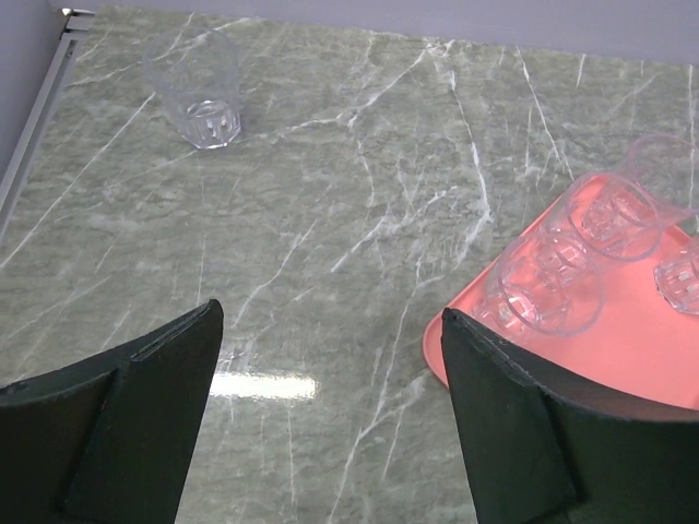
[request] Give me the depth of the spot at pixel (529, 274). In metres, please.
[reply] 0.419 metres
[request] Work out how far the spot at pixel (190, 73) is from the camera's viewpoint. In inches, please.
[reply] 19.3 inches
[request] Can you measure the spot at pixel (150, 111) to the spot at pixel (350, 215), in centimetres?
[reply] 25.1 centimetres
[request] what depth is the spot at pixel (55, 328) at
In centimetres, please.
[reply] 36.7 centimetres
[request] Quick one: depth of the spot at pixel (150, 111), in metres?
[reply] 0.465 metres
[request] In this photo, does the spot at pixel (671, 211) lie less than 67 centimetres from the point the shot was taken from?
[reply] yes
